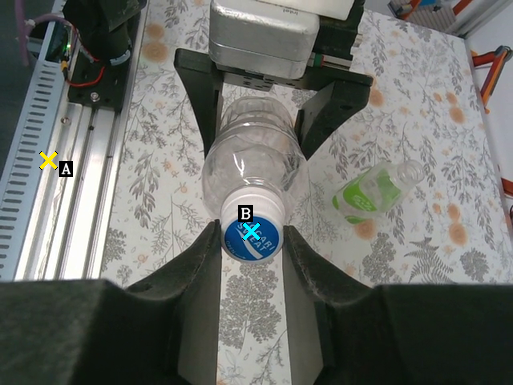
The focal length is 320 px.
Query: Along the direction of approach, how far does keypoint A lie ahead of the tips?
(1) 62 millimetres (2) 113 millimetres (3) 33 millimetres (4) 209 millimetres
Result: (4) 209 millimetres
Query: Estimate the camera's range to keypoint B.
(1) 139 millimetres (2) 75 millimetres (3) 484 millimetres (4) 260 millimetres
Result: (1) 139 millimetres
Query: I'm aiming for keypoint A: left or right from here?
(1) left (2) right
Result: (1) left
